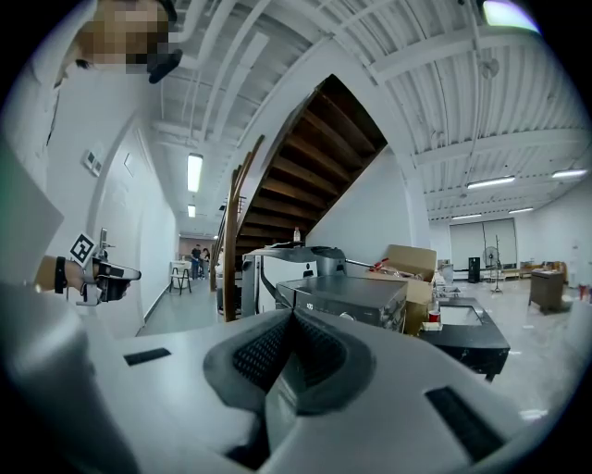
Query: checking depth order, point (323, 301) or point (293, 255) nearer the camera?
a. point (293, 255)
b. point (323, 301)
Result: b
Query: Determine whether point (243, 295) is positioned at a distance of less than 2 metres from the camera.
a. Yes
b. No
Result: a
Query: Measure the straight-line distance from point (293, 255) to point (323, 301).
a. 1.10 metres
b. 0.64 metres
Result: b
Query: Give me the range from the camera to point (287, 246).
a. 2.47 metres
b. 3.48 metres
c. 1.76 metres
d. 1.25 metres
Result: d
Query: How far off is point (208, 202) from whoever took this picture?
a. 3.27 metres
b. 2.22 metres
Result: a
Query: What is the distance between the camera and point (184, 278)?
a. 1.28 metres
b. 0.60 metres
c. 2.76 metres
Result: c
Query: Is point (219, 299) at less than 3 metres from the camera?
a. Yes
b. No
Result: a
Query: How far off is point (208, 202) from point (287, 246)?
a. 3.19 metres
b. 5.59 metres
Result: a
